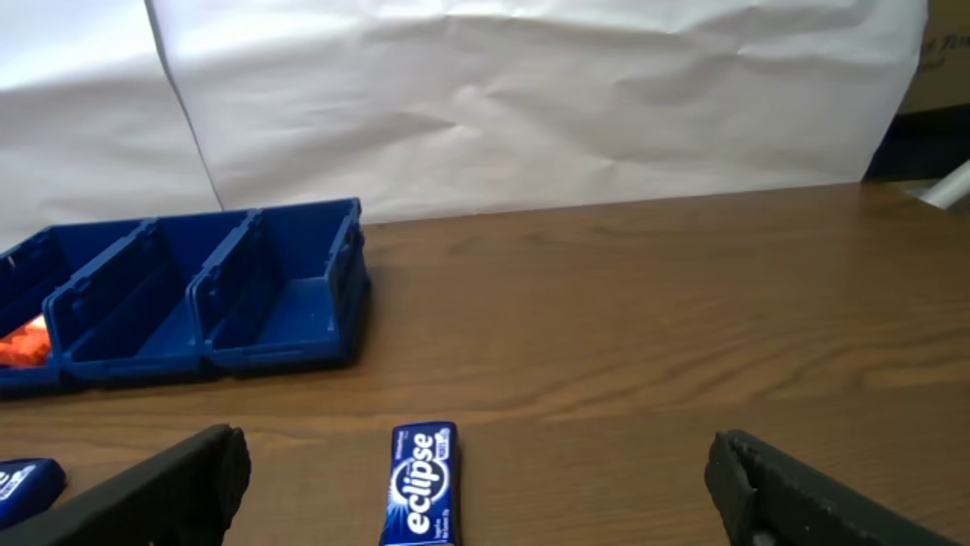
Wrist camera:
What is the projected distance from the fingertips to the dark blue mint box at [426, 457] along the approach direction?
12.1 cm.

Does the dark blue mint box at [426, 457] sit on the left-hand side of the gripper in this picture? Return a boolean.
True

